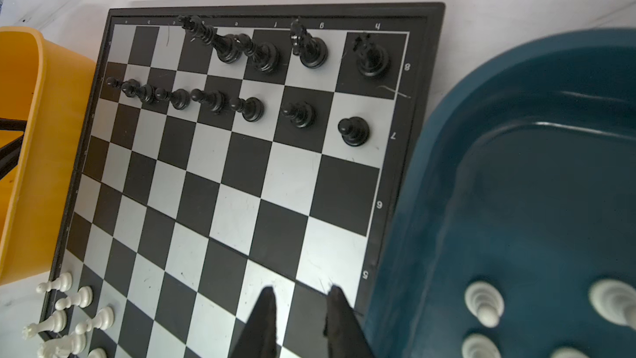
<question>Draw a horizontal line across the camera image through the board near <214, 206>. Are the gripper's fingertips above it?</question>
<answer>No.</answer>
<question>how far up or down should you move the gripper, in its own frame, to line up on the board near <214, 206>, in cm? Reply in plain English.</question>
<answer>The gripper's vertical error to the board near <214, 206>, expressed in its own frame, is 4.8 cm down.</answer>
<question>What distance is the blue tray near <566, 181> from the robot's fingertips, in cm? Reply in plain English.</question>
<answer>The gap from the gripper tips to the blue tray is around 13.5 cm.</answer>
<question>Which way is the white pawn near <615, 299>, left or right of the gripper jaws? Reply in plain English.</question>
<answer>To grasp the white pawn near <615, 299>, the jaws have to slide right.</answer>
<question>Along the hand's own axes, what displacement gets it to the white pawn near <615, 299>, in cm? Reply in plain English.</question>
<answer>The hand-frame displacement from the fingertips to the white pawn near <615, 299> is 13.0 cm to the right, 2.2 cm down and 1.5 cm forward.</answer>
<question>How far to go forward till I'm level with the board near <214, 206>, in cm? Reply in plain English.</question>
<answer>Depth-wise, along the approach, the board lies in front of the fingers by 10.4 cm.</answer>
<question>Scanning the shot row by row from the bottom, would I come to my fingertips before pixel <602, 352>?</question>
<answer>No.</answer>
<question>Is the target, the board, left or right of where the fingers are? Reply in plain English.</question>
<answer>In the photo, the board is found to the left of the gripper.</answer>
